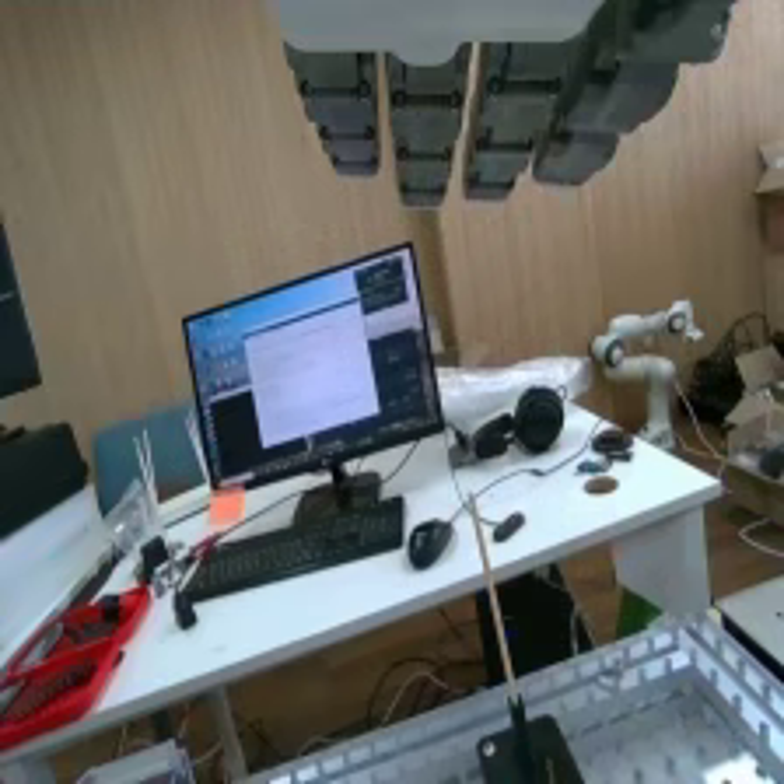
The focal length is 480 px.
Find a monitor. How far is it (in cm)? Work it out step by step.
Pixel: (327, 369)
Edges: (198, 394), (429, 353)
Size in the image = sqrt((429 - 198)^2 + (394 - 353)^2) = 235 px
Actual size ≈ 52.8 cm
Depth = focal length * actual size / size in the image = 480 * 52.8 / 235 = 107.8 cm
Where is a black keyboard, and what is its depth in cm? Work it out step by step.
Pixel: (348, 537)
Edges: (189, 580), (399, 522)
Size in the image = sqrt((399 - 189)^2 + (580 - 522)^2) = 218 px
Actual size ≈ 42.5 cm
Depth = focal length * actual size / size in the image = 480 * 42.5 / 218 = 93.6 cm
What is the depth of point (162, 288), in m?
2.755
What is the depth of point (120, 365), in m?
2.794
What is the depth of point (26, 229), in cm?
268.9
